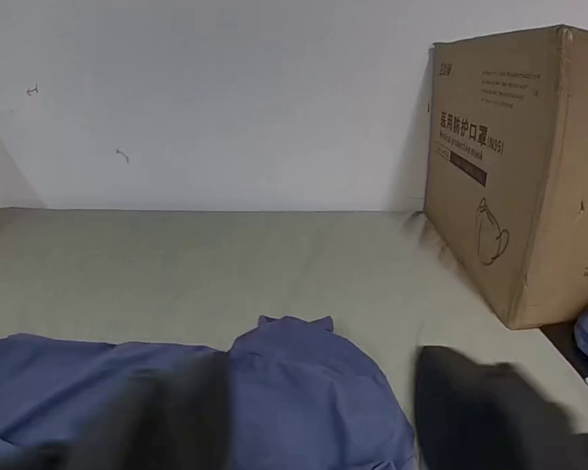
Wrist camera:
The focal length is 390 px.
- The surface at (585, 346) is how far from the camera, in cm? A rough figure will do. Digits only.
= 50
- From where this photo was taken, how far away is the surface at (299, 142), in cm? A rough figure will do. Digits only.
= 109
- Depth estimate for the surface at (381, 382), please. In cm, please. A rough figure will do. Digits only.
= 49
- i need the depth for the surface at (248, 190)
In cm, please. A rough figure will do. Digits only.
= 115
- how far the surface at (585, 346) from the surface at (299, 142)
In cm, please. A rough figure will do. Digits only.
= 88
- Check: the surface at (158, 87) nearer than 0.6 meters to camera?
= No.
